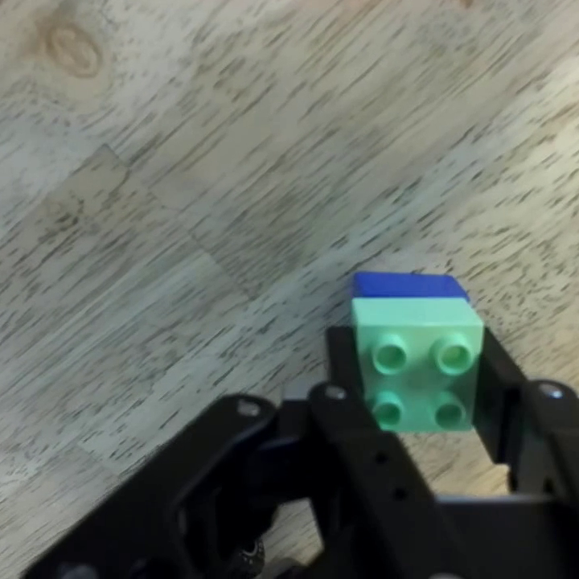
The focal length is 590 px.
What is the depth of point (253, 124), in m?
0.163
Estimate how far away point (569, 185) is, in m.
0.173
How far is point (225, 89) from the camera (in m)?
0.159
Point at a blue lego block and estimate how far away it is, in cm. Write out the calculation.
Position in the image: (407, 285)
Opposite edges: (352, 284), (462, 286)
Apparent size = √((462 - 352)² + (286 - 284)²) = 110 px
Actual size ≈ 3.1 cm
Depth = focal length × actual size / apparent size = 590 × 3.1 / 110 = 16.6 cm
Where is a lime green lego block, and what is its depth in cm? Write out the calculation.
Position in the image: (418, 362)
Opposite edges: (417, 297), (417, 431)
Apparent size = 431 - 297 = 134 px
Actual size ≈ 3.5 cm
Depth = focal length × actual size / apparent size = 590 × 3.5 / 134 = 15.4 cm
